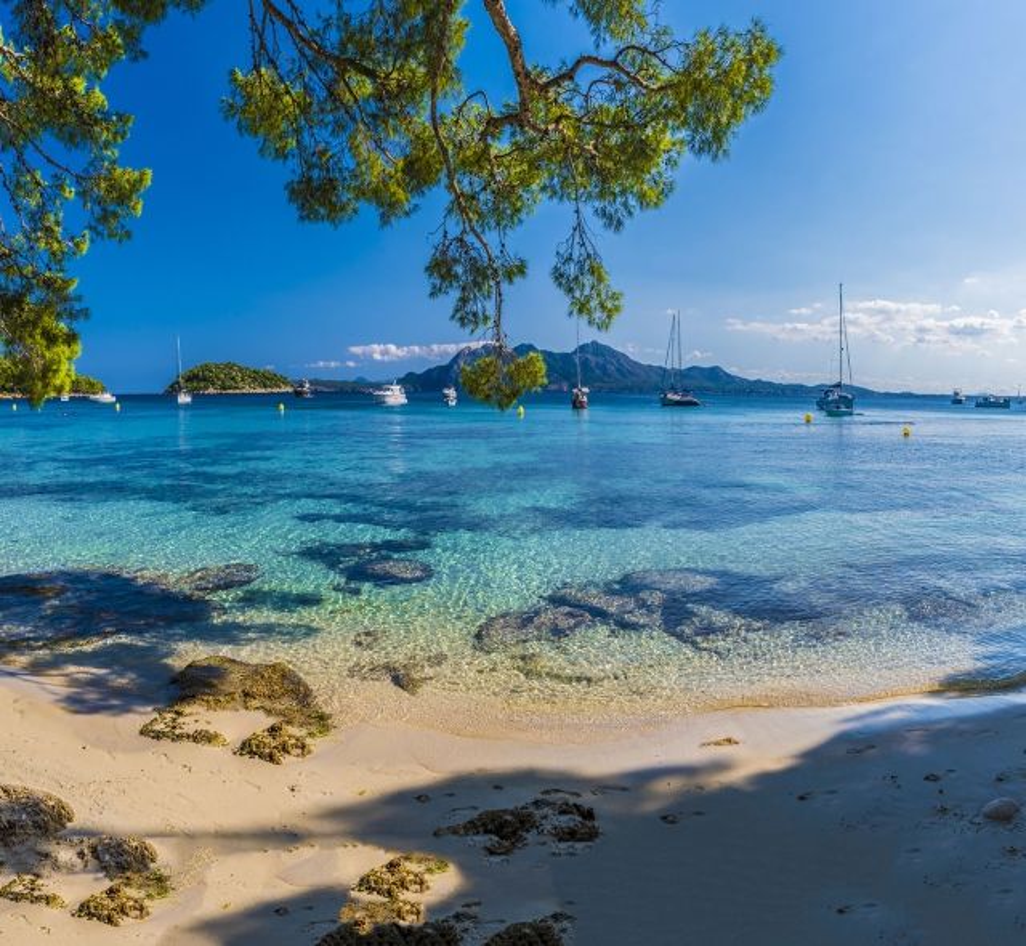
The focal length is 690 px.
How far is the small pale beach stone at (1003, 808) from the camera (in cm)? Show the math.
Opposite edges: (982, 810), (1020, 810)
Physical span: about 24.6 cm
Span in pixels = 1020 - 982 = 38 px
Distance from the camera = focal length * physical span / span in pixels = 690 * 24.6 / 38 = 446.7 cm
